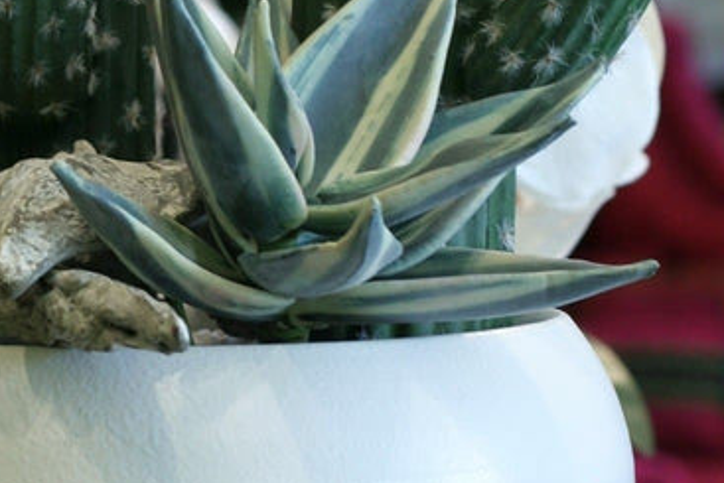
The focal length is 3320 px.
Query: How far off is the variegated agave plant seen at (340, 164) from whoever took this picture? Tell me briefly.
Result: It's about 84.6 cm away.
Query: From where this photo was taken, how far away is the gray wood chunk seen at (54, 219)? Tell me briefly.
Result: I'd estimate 83.5 cm.
